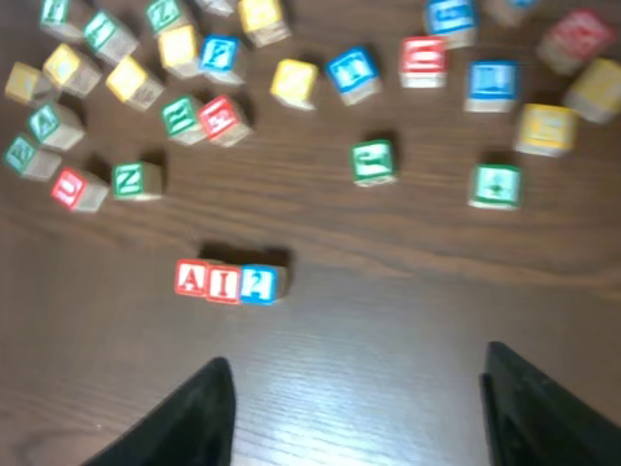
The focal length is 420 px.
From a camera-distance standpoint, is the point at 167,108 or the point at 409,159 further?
the point at 167,108

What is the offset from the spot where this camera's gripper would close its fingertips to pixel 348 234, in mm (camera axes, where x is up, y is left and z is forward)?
(33, -26, 270)

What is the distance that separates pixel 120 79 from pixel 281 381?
30.9 centimetres

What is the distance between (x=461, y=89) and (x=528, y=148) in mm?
76

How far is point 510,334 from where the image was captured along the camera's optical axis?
0.33 m

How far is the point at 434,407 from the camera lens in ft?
1.11

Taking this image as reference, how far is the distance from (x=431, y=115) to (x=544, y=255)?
0.486 feet

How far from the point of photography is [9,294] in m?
0.46

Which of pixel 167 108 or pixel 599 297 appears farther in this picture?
pixel 167 108

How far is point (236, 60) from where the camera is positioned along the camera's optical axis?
0.37 metres

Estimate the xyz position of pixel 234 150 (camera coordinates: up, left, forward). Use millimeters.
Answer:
(76, 69, 397)

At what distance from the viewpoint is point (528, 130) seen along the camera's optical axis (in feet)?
0.99

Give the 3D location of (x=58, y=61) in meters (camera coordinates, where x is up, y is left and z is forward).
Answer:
(0.162, 0.237, 0.415)

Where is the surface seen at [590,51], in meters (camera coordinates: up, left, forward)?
(0.136, -0.209, 0.293)

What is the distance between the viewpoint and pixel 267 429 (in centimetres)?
37.6

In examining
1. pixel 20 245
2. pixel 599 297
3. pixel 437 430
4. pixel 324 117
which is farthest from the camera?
pixel 20 245

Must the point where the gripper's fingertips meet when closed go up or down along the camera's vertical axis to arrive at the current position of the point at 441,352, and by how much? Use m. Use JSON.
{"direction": "down", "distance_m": 0.065}

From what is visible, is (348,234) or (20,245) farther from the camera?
(20,245)

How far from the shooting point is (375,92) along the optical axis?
0.36 metres

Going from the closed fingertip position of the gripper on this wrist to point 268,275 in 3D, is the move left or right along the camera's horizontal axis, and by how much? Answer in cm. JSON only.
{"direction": "left", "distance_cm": 4.1}

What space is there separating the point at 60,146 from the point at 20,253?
119 millimetres

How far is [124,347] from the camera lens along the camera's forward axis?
417 millimetres

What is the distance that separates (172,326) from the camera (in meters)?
0.41

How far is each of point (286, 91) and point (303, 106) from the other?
0.03 meters

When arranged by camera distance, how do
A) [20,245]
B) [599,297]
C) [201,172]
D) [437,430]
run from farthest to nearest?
[20,245] > [201,172] > [437,430] > [599,297]

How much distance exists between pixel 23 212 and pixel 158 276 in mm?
169

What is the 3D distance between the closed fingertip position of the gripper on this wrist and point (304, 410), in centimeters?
29.8
